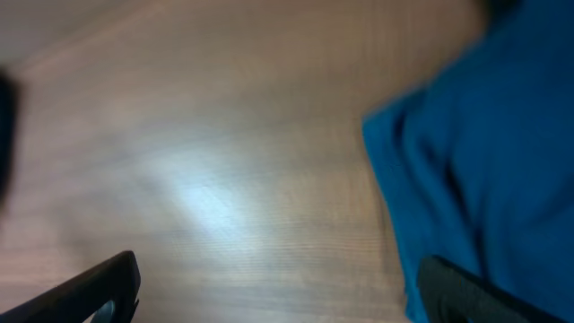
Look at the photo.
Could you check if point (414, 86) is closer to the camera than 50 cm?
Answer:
yes
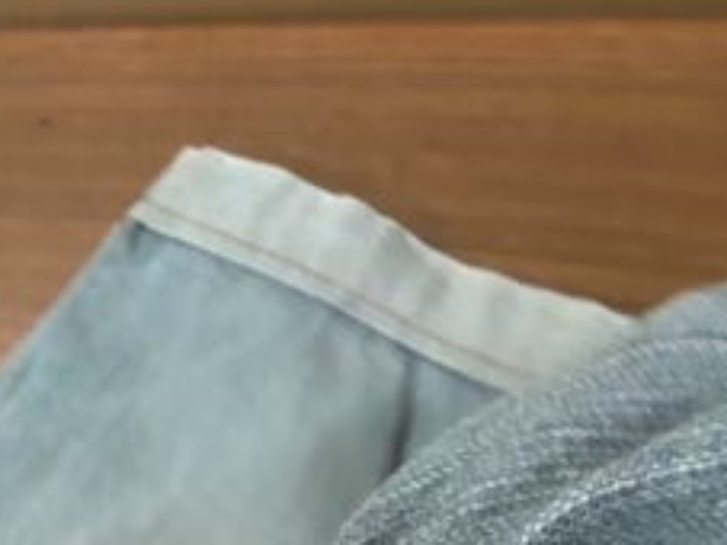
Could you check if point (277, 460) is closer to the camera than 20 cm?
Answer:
no
